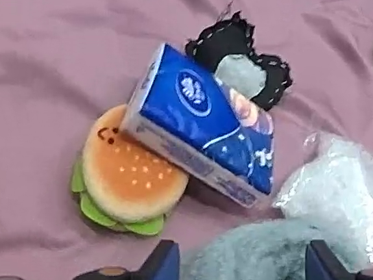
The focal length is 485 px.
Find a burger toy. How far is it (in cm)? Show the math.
Location: (127, 181)
Opposite edges: (81, 148), (176, 204)
Apparent span = √((176 − 81)² + (204 − 148)²) = 110 px
Actual span ≈ 4.7 cm
Distance = focal length × actual span / apparent span = 485 × 4.7 / 110 = 20.7 cm
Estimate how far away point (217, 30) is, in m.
0.25
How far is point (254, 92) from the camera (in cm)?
25.0
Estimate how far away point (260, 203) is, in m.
0.24
